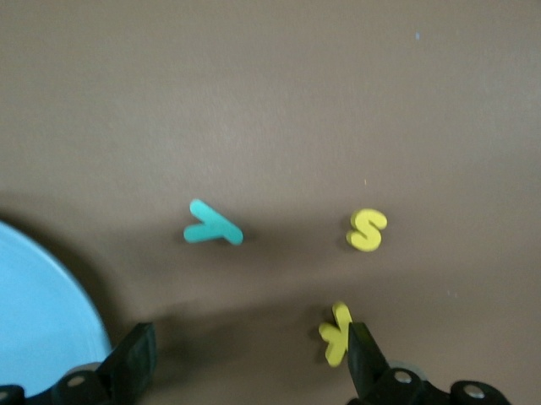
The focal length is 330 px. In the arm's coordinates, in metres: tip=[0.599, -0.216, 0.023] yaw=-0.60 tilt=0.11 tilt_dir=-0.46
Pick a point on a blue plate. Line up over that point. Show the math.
Blue plate: pixel (53, 333)
Where the gripper would land: (249, 305)
Gap right in the image ≈ -0.107 m
Gap up in the image ≈ -0.005 m
Image right, in the arm's axes = (cos(yaw), sin(yaw)) = (cos(-0.60), sin(-0.60)) = (0.825, -0.565)
Image up, in the arm's axes = (-sin(yaw), cos(yaw)) = (0.565, 0.825)
Move = gap right × image right + gap up × image up = -0.107 × (0.825, -0.565) + (-0.005) × (0.565, 0.825) = (-0.091, 0.056) m
Goal = tip + move = (0.599, -0.216) + (-0.091, 0.056) = (0.508, -0.160) m
Distance to move = √((-0.091)² + 0.056²) = 0.107 m
Lined up to begin with (within 0.02 m)? 0.107 ≥ 0.02, so no
